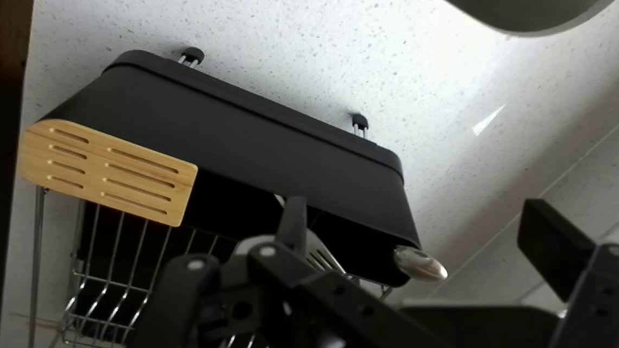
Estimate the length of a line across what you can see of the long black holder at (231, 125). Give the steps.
Actual size ≈ 27.9 cm
Edges: (79, 91), (415, 227)
Apparent size = √((415 - 79)² + (227 - 91)²) = 362 px
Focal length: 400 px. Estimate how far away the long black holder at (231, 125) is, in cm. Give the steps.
Depth = focal length × actual size / apparent size = 400 × 27.9 / 362 = 30.8 cm
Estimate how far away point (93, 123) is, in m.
0.262
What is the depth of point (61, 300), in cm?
65.9
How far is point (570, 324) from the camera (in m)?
0.078
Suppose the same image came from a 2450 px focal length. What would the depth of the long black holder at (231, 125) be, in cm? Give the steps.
Depth = focal length × actual size / apparent size = 2450 × 27.9 / 362 = 188.8 cm
